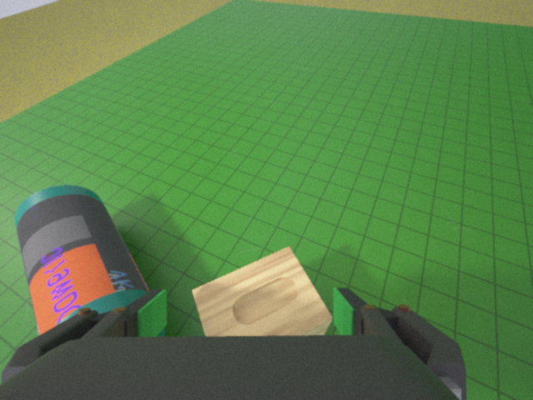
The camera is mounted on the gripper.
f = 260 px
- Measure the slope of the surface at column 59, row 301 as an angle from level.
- ~12 degrees
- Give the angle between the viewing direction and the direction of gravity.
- ~40 degrees
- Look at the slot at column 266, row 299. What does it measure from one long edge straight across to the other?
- ~2 cm
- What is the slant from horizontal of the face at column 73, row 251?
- ~15 degrees
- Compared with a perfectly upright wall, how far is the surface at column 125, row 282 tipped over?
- ~37 degrees
